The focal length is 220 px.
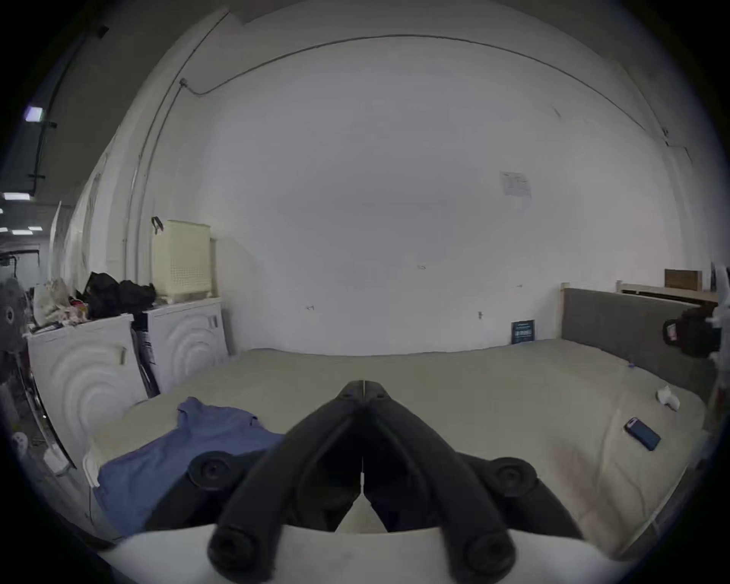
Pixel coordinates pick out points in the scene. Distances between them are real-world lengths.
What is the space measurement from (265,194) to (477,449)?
161.0cm

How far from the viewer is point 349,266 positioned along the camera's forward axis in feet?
3.908

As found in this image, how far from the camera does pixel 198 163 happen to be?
128.3 cm

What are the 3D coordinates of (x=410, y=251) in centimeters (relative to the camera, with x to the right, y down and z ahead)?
(24.2, -22.3, 114.7)

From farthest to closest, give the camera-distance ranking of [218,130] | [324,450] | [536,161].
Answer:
[218,130] > [536,161] > [324,450]

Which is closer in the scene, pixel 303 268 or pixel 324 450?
pixel 324 450

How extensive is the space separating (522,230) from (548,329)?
0.661 m

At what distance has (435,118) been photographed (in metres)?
1.047

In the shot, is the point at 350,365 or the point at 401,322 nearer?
the point at 350,365

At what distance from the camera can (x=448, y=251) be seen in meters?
1.121

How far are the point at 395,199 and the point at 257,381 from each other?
1146mm

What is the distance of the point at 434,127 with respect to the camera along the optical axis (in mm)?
1056

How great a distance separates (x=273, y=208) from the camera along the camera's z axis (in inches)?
48.10

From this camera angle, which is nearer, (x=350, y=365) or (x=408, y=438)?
(x=408, y=438)

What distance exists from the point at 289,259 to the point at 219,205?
766 mm

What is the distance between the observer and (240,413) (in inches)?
20.97

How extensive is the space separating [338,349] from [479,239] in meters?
1.030

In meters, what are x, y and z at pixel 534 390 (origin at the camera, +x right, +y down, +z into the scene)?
(0.598, 0.346, 0.557)

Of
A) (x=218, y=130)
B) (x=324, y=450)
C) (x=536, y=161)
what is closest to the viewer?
(x=324, y=450)

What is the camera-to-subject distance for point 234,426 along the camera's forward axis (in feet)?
1.562

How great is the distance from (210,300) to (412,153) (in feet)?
4.916

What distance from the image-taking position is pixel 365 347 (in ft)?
3.965

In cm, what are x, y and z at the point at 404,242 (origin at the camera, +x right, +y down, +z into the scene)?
(21.2, -27.6, 114.6)
